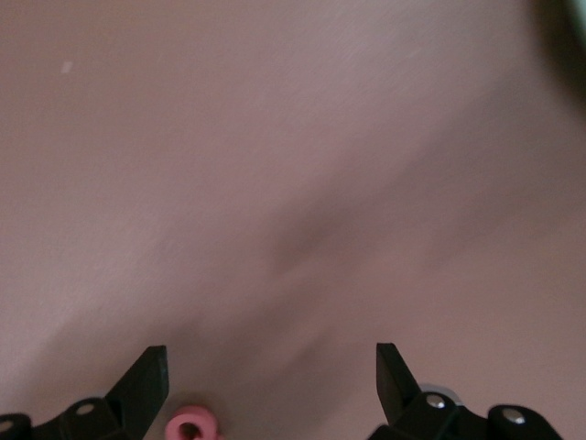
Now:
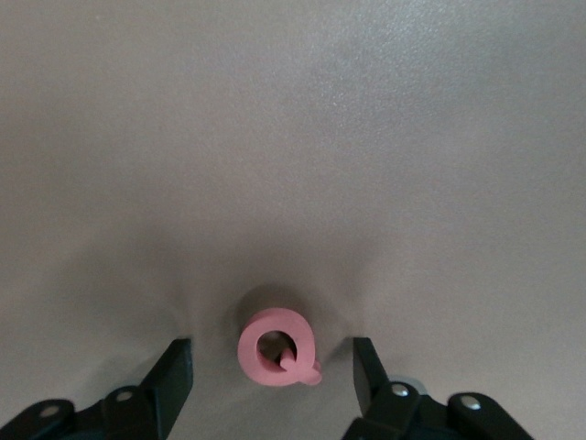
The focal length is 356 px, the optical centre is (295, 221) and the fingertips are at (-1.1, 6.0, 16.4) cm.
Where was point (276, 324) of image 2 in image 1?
[192, 419]
